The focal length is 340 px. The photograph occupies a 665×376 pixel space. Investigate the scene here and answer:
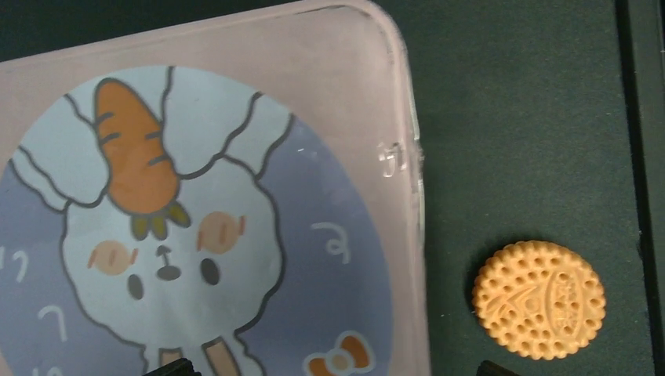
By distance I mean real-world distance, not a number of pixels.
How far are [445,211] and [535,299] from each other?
4.9 cm

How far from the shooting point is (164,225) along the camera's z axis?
0.125 meters

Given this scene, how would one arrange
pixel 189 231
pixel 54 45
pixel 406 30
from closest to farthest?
1. pixel 189 231
2. pixel 406 30
3. pixel 54 45

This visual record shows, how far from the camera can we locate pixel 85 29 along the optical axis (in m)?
0.192

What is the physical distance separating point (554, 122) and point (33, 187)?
21.1cm

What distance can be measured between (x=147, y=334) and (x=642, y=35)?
21.7cm

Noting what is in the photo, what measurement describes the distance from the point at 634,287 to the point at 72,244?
22.3 cm

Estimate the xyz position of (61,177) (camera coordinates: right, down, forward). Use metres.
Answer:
(-0.108, -0.005, 0.133)

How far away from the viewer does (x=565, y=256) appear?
5.14 inches

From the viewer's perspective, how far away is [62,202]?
134 millimetres

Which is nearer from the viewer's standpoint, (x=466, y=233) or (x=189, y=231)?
(x=189, y=231)

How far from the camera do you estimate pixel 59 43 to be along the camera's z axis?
19.8cm

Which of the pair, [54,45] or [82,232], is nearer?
[82,232]

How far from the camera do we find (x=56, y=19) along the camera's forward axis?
0.196 meters

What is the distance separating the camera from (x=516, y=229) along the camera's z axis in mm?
143

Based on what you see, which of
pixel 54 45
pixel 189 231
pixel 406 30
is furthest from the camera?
pixel 54 45

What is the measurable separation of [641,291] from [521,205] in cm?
5.5

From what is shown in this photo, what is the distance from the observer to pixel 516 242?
141mm

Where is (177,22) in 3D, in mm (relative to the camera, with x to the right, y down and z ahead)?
(-81, -87, 175)

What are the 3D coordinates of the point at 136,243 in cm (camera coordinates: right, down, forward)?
(-7.5, 2.0, 12.8)

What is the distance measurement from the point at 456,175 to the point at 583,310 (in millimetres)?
71

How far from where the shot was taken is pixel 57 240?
0.135 meters
